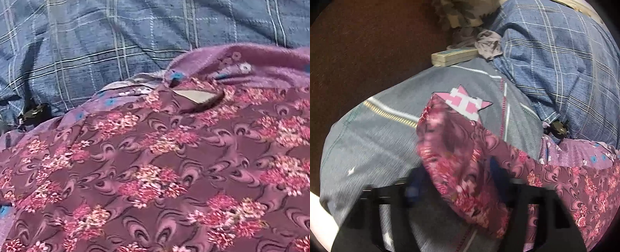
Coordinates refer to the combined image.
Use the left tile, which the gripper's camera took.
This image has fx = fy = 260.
The shirt at pixel (224, 211) sits twenty-one centimetres from the camera.
Comparing how far the collar at pixel (197, 96) and the point at (89, 86) are from the camera, the nearer is the collar at pixel (197, 96).
Taking depth into account, the collar at pixel (197, 96) and the blue quilt at pixel (202, 4) are eighteen centimetres apart.
The blue quilt at pixel (202, 4) lies at roughly forty-two centimetres from the camera.
Between the point at (257, 99) and the point at (178, 55), the lens is nearest to the point at (257, 99).
The camera is separated from the point at (172, 190) by twenty-four centimetres.
The distance from the camera to the point at (7, 151) is forty-four centimetres.
